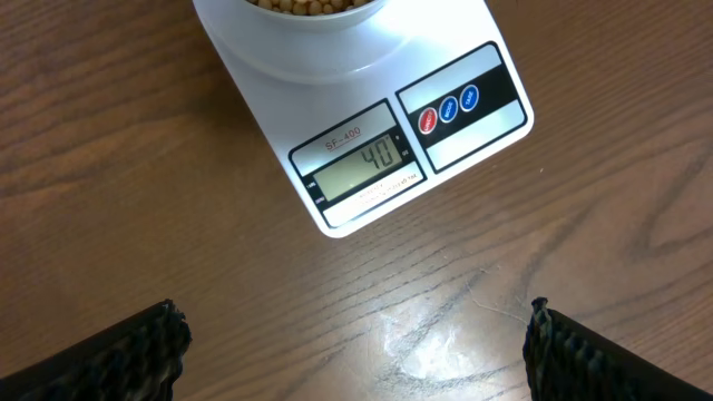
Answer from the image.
What's the lateral misalignment of the bowl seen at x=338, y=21 relative to the jaws?
Left 1.0 cm.
How far is the bowl in front of your fingers, counting only the direction they point?
[1] 24.8 cm [2] 17.5 cm [3] 35.3 cm [4] 12.3 cm
[4] 12.3 cm
tool tip to the scale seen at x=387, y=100, distance please
[1] 7.0 cm [2] 15.2 cm [3] 10.3 cm
[2] 15.2 cm
Is the bowl higher or lower than the gripper's aim point in the wrist camera, and by what distance?
[1] down 7.4 cm [2] up 7.4 cm
[2] up 7.4 cm
